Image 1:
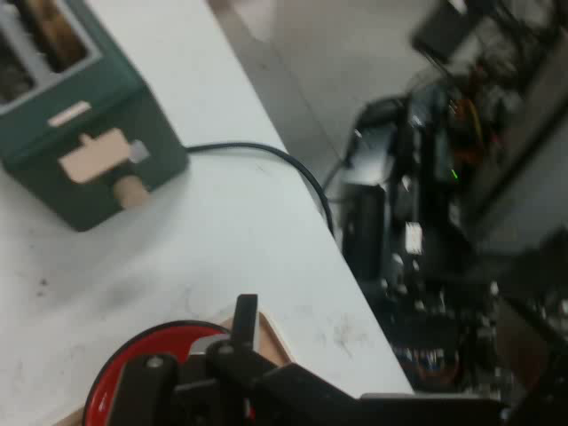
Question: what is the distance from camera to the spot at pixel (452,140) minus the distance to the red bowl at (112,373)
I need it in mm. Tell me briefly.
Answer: 422 millimetres more distance.

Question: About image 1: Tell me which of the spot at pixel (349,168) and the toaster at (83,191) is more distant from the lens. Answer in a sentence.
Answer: The spot at pixel (349,168) is more distant.

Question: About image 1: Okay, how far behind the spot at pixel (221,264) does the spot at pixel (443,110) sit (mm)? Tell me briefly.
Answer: Around 375 millimetres, I think.

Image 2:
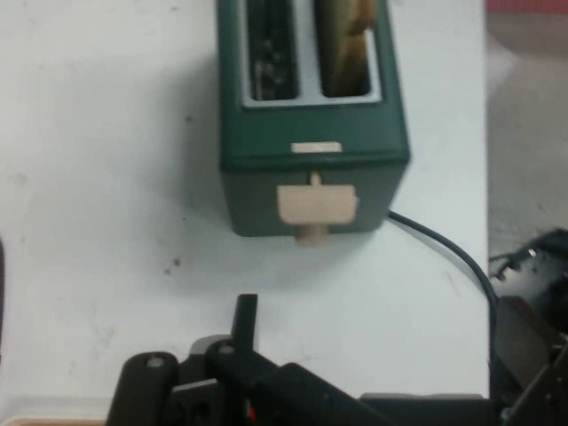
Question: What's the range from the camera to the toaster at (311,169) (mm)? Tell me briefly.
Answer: 346 millimetres, roughly.

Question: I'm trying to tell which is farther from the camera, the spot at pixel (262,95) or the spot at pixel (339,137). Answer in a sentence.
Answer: The spot at pixel (262,95), it's more distant.

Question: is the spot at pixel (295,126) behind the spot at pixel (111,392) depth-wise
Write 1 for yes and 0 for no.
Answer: 0

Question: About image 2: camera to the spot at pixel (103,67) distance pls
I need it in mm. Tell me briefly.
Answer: 550 millimetres.

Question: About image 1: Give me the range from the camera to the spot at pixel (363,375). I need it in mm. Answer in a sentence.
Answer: It's 485 millimetres away.

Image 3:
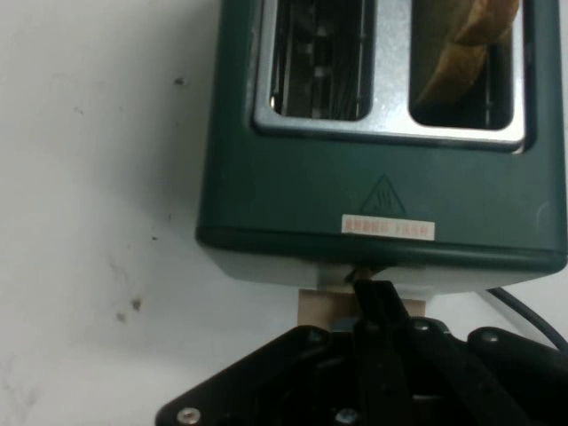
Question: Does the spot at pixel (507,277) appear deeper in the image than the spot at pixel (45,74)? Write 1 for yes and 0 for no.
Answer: 0

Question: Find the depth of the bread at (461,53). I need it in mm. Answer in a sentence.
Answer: Its depth is about 191 millimetres.

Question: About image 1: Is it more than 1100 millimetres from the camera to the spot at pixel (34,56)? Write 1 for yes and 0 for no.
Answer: 0

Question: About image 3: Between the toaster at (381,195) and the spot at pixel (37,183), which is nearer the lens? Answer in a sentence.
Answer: The toaster at (381,195) is nearer the lens.

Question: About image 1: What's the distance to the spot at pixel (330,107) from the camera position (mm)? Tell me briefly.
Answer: Approximately 1155 millimetres.

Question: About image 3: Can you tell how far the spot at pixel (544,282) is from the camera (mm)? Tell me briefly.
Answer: 331 millimetres from the camera.

